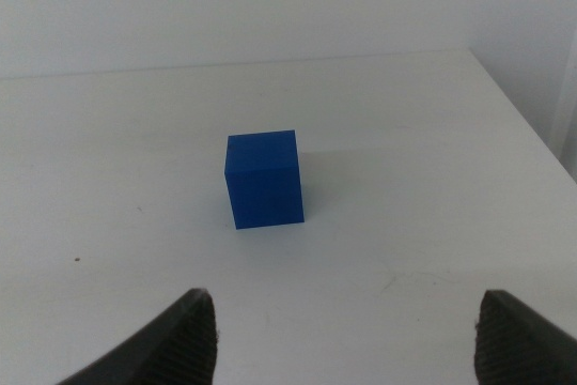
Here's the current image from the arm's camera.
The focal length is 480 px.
(1) if the hand moves 20 inches straight ahead, does it still fall short of the blue cube
Answer yes or no.
Solution: no
(2) In image terms, is the blue cube left of the end effector? Answer yes or no.
Solution: yes
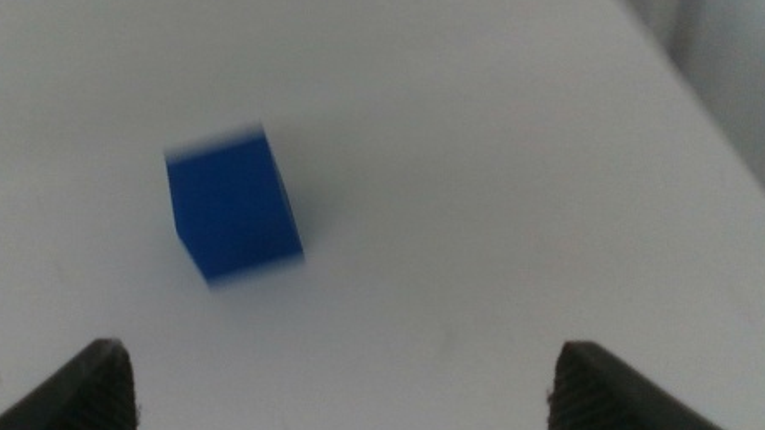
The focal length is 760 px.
(3) if the hand moves 20 inches straight ahead, does it still fall short of the blue cube
Answer yes or no.
Solution: no
(4) In image terms, is the blue cube left of the end effector? Answer yes or no.
Solution: yes
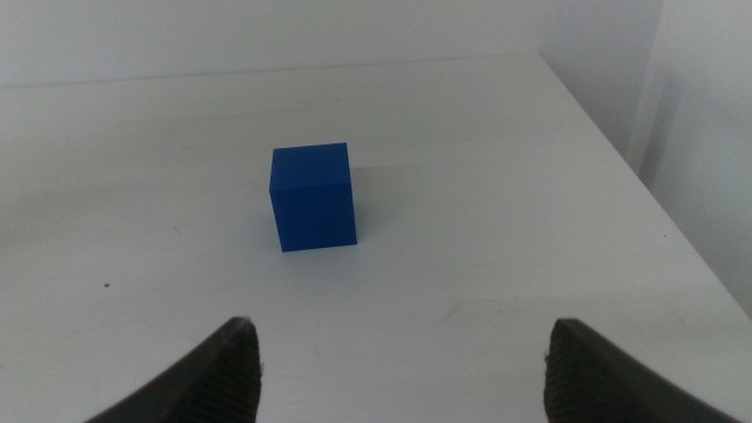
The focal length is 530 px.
(5) if the hand moves 4 inches straight ahead, does it still fall short of the blue cube
Answer yes or no.
Solution: yes
(6) In image terms, is the blue cube left of the end effector? Answer yes or no.
Solution: yes
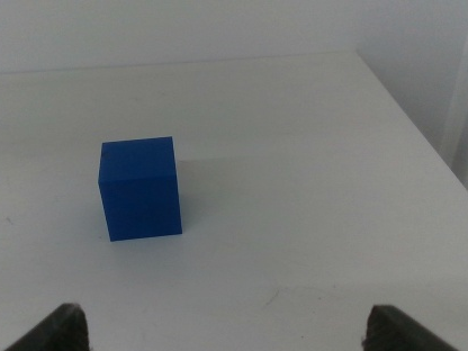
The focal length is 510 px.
(7) if the hand moves 20 inches straight ahead, does it still fall short of the blue cube
Answer yes or no.
Solution: no
(8) In image terms, is the blue cube left of the end effector? Answer yes or no.
Solution: yes
